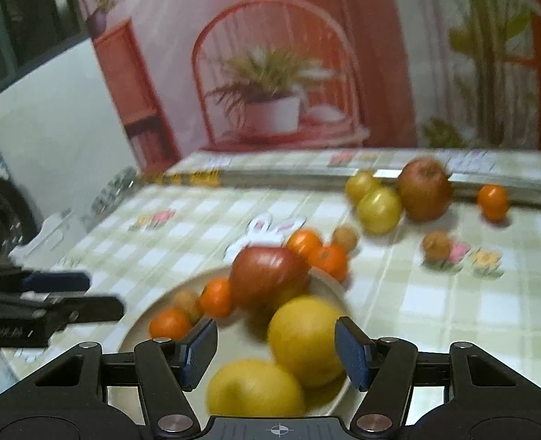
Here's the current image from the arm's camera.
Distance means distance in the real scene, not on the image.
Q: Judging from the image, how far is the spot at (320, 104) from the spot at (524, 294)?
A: 632 mm.
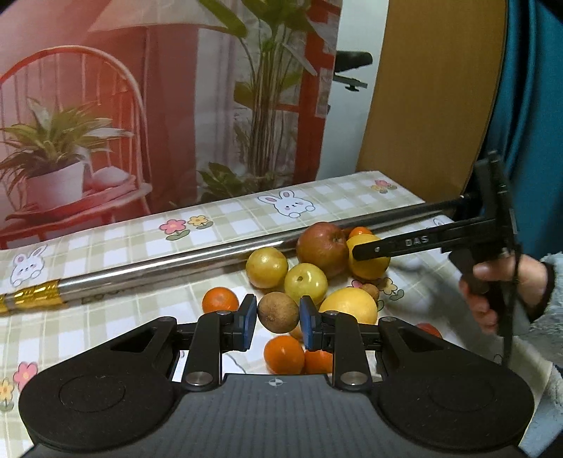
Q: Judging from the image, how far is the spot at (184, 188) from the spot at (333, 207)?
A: 333 mm.
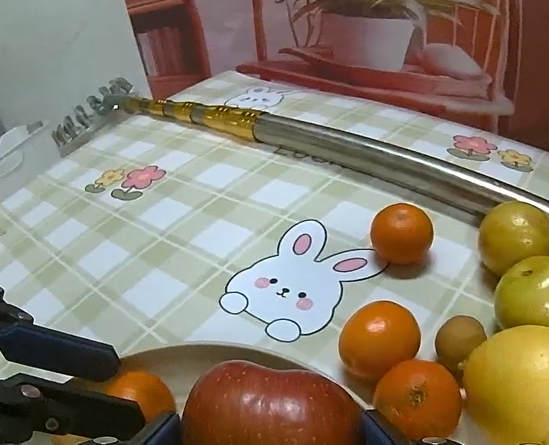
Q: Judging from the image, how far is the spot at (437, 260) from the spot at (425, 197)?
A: 68 mm.
